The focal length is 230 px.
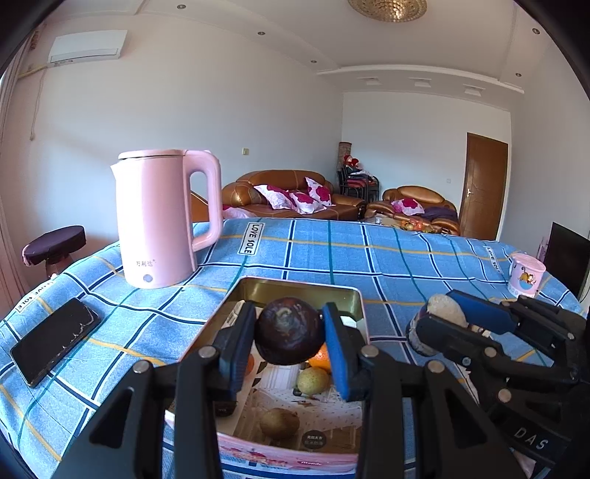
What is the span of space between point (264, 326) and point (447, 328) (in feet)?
0.317

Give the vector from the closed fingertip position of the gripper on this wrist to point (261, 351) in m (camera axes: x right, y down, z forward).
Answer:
(-0.014, 0.016, -0.024)

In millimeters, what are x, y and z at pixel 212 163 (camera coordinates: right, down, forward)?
(-119, -138, 321)

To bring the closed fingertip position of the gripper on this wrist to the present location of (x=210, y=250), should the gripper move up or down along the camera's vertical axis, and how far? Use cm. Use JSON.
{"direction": "up", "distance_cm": 3.7}

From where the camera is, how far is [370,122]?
3.731 metres

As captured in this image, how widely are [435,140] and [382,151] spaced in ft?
3.626

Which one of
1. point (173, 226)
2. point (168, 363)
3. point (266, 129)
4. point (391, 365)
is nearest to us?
point (391, 365)

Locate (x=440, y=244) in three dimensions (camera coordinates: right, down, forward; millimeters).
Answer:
(357, -18, 443)

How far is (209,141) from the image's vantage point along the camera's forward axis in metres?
2.182

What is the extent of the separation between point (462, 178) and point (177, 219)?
4411mm

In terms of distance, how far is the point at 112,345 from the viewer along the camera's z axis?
178mm

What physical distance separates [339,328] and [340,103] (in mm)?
4978

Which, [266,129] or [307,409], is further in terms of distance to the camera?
[266,129]

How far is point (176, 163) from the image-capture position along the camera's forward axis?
28.9cm

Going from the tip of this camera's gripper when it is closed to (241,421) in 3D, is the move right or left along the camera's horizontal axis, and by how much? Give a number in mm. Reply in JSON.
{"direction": "left", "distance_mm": 37}

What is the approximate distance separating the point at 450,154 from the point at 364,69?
2.111m

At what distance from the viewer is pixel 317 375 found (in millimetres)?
168

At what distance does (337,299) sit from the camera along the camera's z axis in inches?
10.58

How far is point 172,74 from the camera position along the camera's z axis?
5.044 feet

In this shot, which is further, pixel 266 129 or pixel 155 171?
pixel 266 129

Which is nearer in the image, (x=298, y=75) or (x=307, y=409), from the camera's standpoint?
(x=307, y=409)

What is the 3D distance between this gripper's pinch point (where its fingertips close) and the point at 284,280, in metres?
0.142

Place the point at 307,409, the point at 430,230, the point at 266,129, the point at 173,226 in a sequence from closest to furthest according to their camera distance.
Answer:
the point at 307,409 → the point at 173,226 → the point at 430,230 → the point at 266,129

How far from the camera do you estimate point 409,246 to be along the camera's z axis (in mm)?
440

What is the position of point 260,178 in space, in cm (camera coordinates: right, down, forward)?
(-34.4, -88.7, 260.7)

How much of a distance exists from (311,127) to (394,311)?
3818 mm

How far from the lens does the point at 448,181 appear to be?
10.375ft
